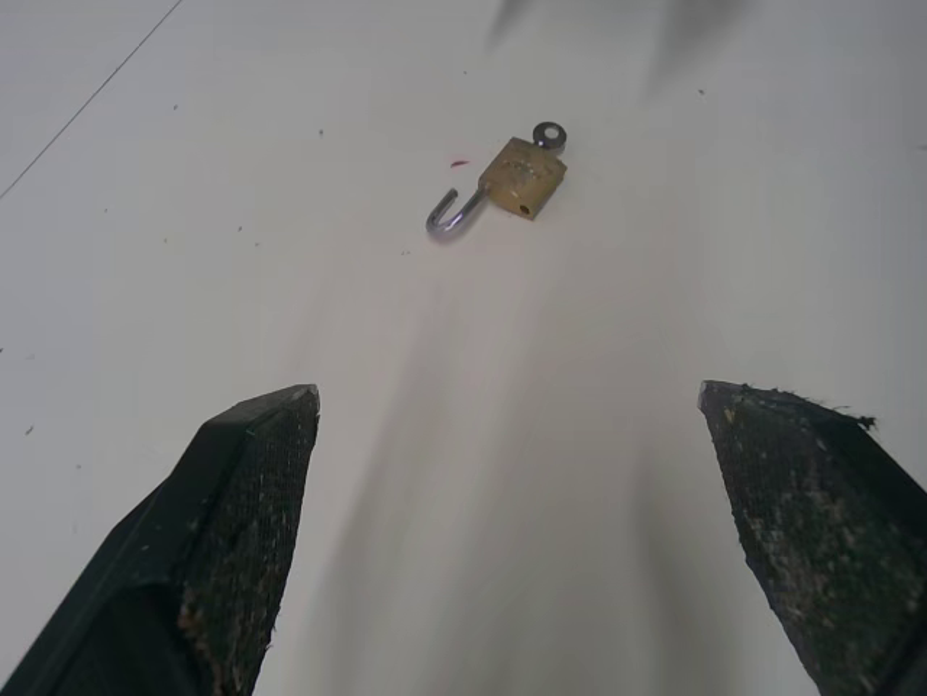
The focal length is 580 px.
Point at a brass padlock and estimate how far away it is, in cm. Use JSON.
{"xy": [523, 177], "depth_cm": 19.9}
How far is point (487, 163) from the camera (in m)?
0.219
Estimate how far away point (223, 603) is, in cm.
6.4
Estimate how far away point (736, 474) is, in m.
0.091
